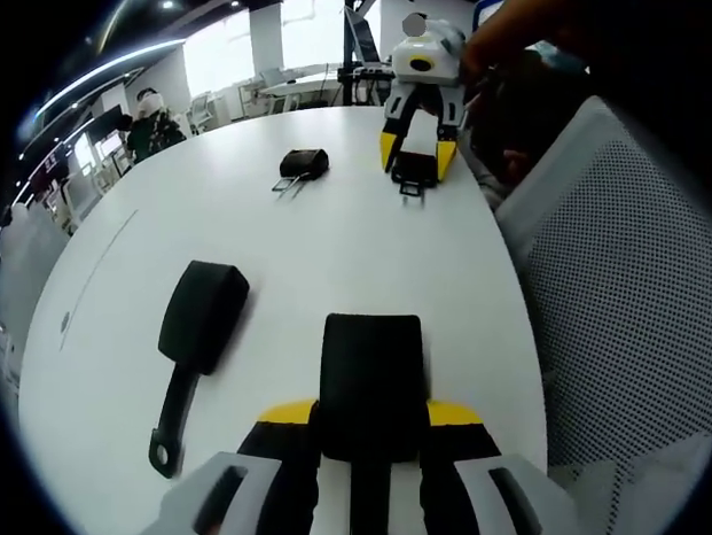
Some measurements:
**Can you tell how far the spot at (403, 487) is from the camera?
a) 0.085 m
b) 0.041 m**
a

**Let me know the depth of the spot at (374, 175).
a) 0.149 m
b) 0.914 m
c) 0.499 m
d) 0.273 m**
d

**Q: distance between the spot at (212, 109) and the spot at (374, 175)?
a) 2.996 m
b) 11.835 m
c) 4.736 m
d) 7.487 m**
c

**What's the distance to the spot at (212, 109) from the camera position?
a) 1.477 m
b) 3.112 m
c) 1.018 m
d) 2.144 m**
b

